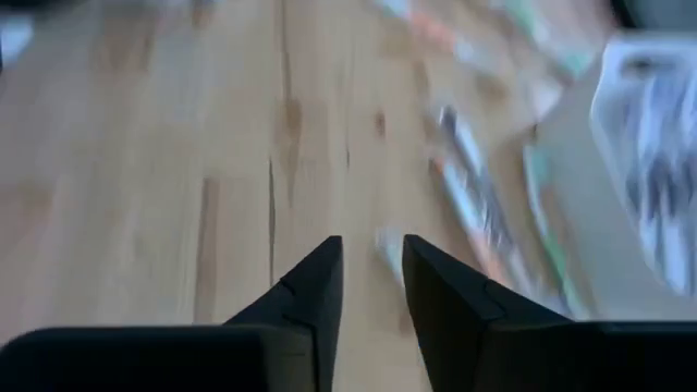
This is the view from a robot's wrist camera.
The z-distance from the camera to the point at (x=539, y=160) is 27.4 cm.
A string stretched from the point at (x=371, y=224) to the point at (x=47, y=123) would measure 22.4 cm.
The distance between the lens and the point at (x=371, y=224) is 24.1 cm.
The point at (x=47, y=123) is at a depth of 23.0 cm.
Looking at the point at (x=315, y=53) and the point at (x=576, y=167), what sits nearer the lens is the point at (x=576, y=167).
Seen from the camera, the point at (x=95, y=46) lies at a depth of 25.8 cm.
